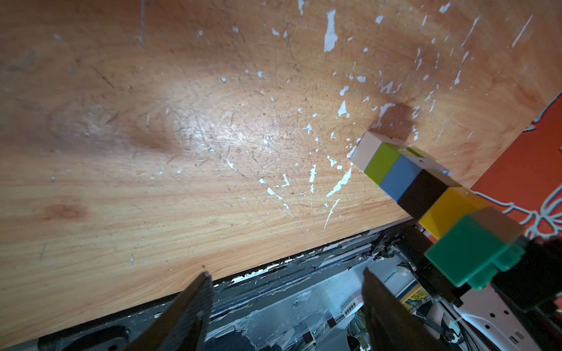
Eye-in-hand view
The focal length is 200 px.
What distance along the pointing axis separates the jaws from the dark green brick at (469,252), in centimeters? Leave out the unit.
2.1
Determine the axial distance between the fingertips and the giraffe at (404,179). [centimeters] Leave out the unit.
7.7
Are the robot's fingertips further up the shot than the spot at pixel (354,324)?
Yes.
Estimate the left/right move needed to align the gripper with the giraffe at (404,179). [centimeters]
right by 9.7
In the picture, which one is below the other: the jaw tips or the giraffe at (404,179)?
The jaw tips.
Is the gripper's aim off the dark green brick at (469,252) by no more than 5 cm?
No.
